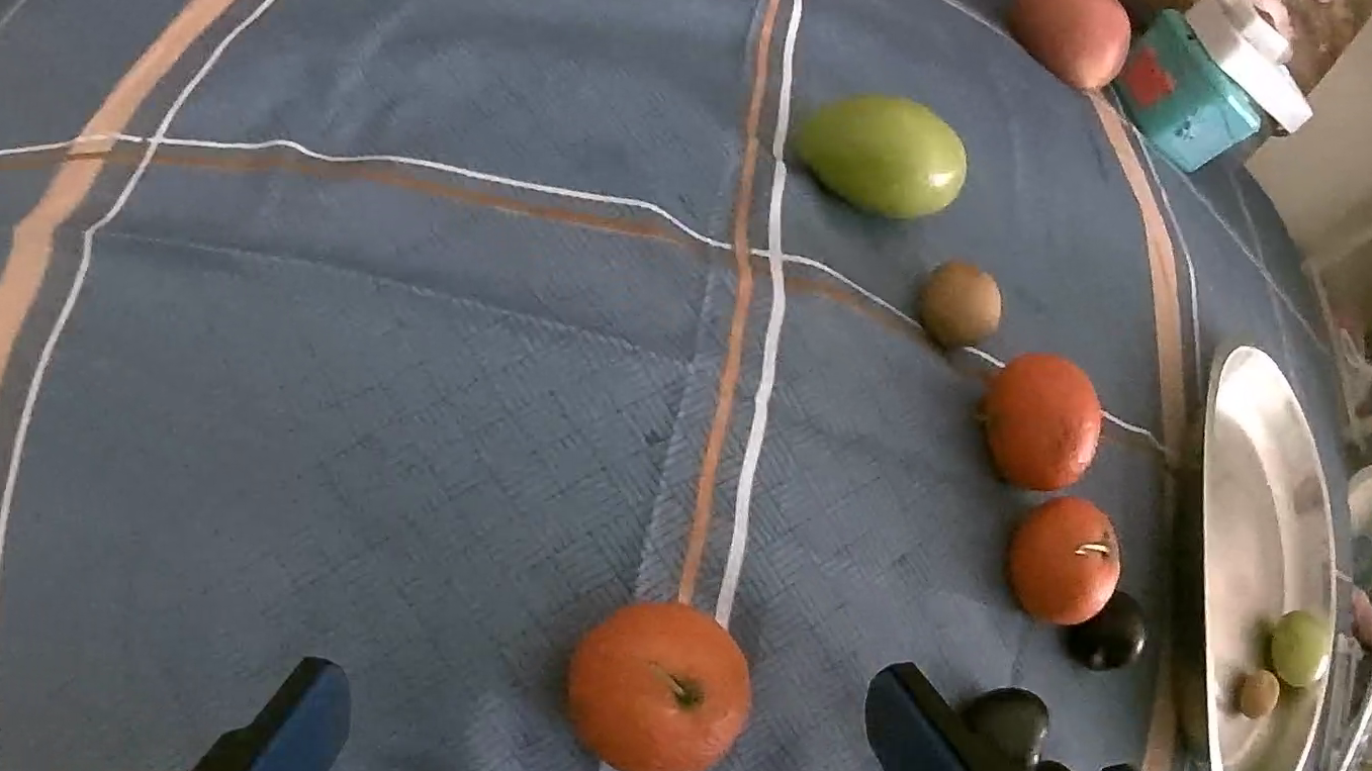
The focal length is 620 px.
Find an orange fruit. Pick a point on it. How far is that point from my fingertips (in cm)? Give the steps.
Where the fingertips would meet: at (599, 640), depth ≈ 13.1 cm
Orange fruit: at (659, 690), depth ≈ 10.6 cm
Ahead = object depth - fingertip depth = 10.6 - 13.1 = -2.5 cm
Right of the fingertips ≈ 1.1 cm
Down from the fingertips ≈ 0.3 cm
Straight-line distance = sqrt(ahead^2 + right^2 + down^2) = sqrt((-2.5)^2 + 1.1^2 + 0.3^2) = 2.7 cm
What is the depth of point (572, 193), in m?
0.15
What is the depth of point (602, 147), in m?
0.16
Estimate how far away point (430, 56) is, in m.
0.16
